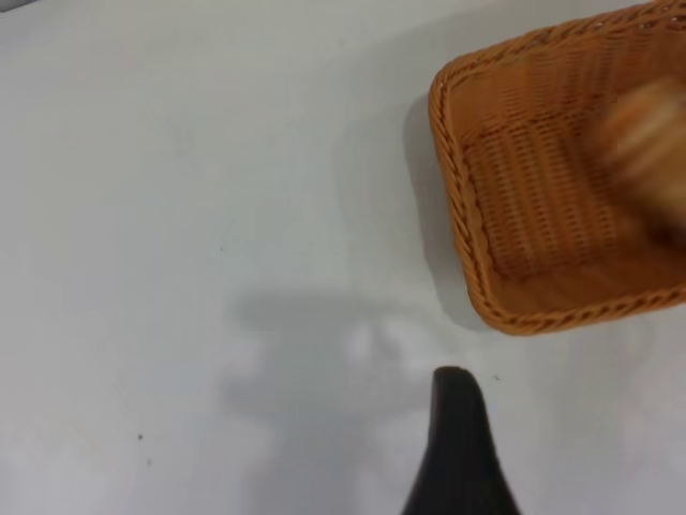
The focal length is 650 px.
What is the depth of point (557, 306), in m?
0.45
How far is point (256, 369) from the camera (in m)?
0.53
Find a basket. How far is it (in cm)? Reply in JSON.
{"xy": [555, 258], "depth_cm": 52.8}
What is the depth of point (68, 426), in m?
0.53
